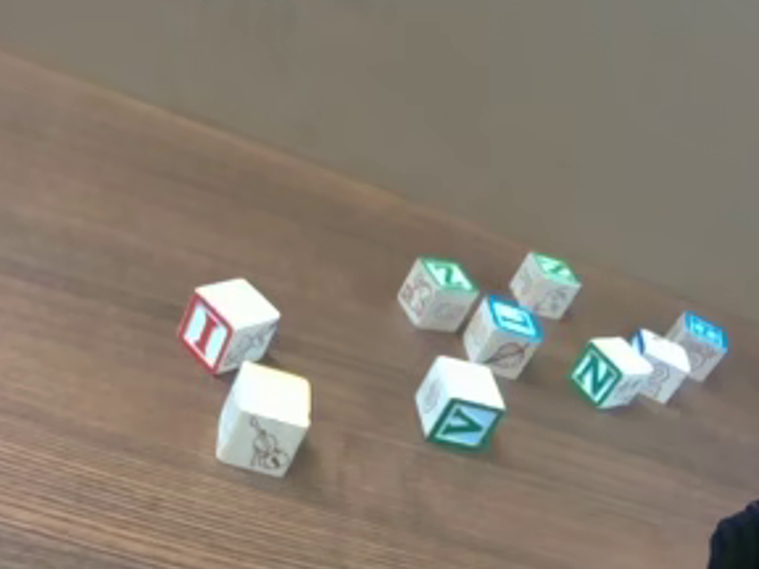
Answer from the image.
From the camera's view, which side of the top cube @ (546, 283) should I push, left or right, to slide it away from the white cube @ (259, 428)?
Answer: Left.
Suppose a radar at the camera lens pinged once. Would the echo off the top cube @ (546, 283) arrive after the echo off the pale wooden cube @ (230, 320)?
Answer: Yes.
To guard the top cube @ (546, 283) against a sideways collision with the pale wooden cube @ (230, 320), on which side of the top cube @ (546, 283) should a bumper go, right or left?
Answer: Left.
Assuming they are the same real size, which would fill less of this camera's frame, the white cube @ (259, 428) or the top cube @ (546, 283)?
Answer: The top cube.
